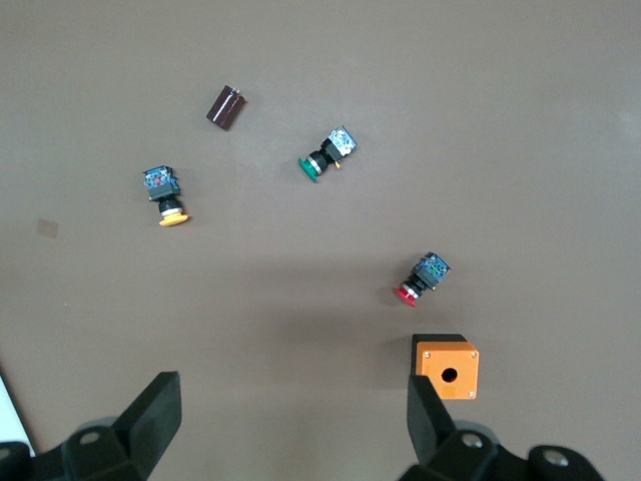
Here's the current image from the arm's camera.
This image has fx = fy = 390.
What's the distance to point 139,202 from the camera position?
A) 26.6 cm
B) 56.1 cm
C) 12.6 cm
B
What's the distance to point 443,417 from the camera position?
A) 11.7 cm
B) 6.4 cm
A
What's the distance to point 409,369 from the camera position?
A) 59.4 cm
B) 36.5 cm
A
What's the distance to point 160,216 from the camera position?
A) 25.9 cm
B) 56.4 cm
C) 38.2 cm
B
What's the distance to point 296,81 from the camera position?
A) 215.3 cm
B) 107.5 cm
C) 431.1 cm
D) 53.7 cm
D
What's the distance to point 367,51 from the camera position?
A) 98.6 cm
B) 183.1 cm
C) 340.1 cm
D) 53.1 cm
D
